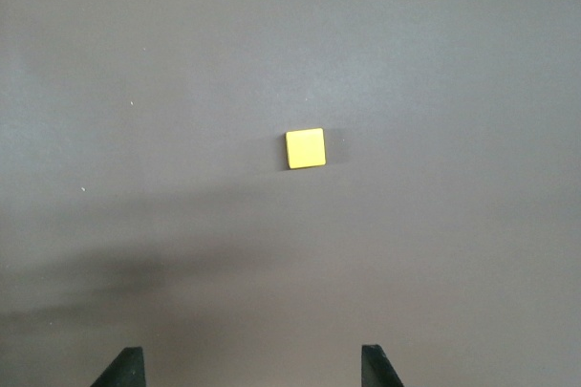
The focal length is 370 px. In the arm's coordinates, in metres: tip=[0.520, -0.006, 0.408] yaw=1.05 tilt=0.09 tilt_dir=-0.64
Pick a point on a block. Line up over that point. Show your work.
Block: at (304, 147)
Going straight down, the gripper lands at: (270, 199)
Gap right in the image ≈ 0.051 m
Gap up in the image ≈ 0.080 m
Image right, in the arm's axes = (cos(yaw), sin(yaw)) = (cos(1.05), sin(1.05)) = (0.498, 0.867)
Image up, in the arm's axes = (-sin(yaw), cos(yaw)) = (-0.867, 0.498)
Move = gap right × image right + gap up × image up = 0.051 × (0.498, 0.867) + 0.080 × (-0.867, 0.498) = (-0.044, 0.084) m
Goal = tip + move = (0.520, -0.006) + (-0.044, 0.084) = (0.476, 0.078) m
Length of the move = √((-0.044)² + 0.084²) = 0.095 m
Lined up already (within 0.02 m)? 0.095 ≥ 0.02, so no
